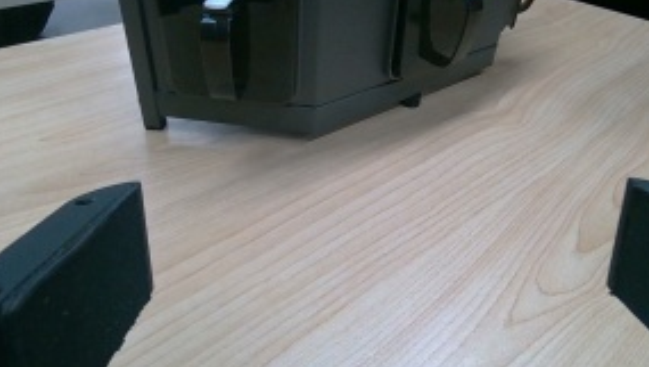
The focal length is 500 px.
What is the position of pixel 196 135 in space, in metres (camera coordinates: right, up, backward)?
(-0.103, 0.039, -0.400)

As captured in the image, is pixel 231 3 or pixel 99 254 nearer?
pixel 99 254

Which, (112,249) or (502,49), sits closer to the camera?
(112,249)

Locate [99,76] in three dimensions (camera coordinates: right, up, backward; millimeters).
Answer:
(-221, 105, -481)

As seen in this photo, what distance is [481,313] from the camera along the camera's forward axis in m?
0.262

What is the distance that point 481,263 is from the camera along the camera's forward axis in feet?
0.960

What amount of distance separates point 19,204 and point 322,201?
196 mm

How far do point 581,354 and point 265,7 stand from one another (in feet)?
0.879

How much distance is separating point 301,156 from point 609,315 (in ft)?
0.739

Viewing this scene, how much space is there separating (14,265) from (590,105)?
1.685ft

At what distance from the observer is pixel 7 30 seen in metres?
1.812

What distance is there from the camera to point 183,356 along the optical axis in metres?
0.233

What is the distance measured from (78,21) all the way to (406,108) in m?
2.000

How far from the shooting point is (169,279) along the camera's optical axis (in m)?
0.273

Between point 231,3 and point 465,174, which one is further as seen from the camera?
point 465,174

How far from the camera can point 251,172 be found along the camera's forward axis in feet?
1.184

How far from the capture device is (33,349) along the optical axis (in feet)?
0.202

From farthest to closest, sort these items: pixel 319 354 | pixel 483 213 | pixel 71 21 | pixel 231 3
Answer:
1. pixel 71 21
2. pixel 483 213
3. pixel 231 3
4. pixel 319 354

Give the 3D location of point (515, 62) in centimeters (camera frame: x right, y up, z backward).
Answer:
(21.9, 13.8, -56.0)

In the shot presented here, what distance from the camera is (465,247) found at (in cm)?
30.5

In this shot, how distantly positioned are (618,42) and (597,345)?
53.5cm

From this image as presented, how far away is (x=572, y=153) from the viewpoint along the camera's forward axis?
401mm

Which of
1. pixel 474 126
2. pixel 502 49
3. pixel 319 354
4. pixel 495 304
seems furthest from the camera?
pixel 502 49
